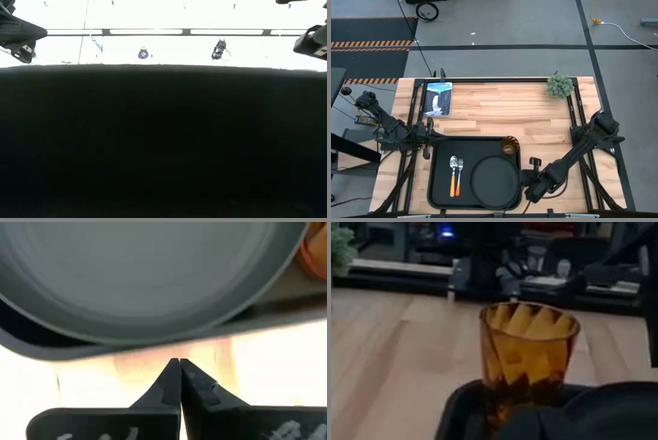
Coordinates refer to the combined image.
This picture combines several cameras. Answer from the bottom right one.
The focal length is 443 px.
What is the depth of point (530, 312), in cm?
44.9
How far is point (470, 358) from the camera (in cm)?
59.5
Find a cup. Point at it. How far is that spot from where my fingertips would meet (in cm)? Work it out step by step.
Where the fingertips would meet: at (542, 433), depth ≈ 11.0 cm
Cup: at (527, 351), depth ≈ 38.7 cm
Ahead = object depth - fingertip depth = 38.7 - 11.0 = 27.7 cm
Right of the fingertips ≈ 1.3 cm
Down from the fingertips ≈ -2.2 cm
Distance = sqrt(ahead^2 + right^2 + down^2) = sqrt(27.7^2 + 1.3^2 + (-2.2)^2) = 27.8 cm
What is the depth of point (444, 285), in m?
0.821
